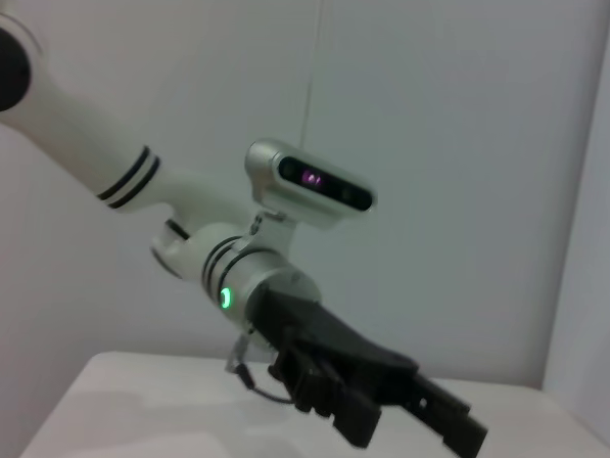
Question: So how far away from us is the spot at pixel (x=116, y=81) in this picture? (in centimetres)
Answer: 72.2 cm

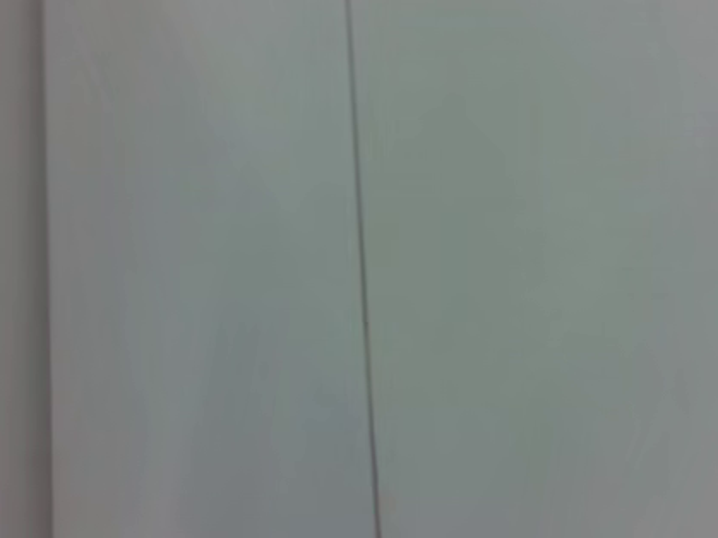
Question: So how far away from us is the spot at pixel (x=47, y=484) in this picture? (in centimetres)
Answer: 85.4 cm

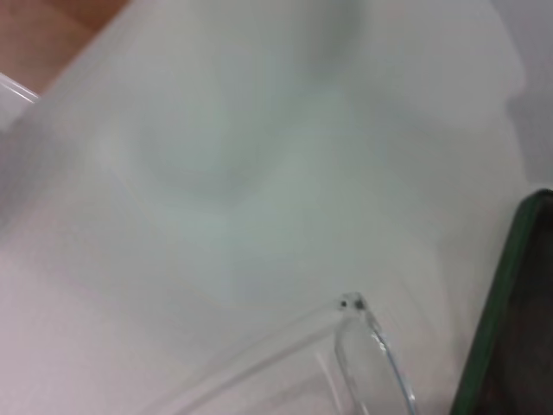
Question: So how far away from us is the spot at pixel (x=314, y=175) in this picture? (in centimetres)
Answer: 29.7 cm

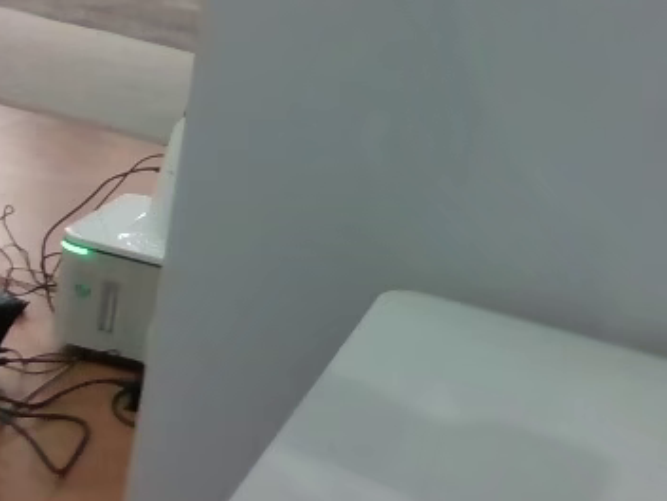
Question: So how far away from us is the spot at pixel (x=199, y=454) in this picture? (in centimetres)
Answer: 85.8 cm

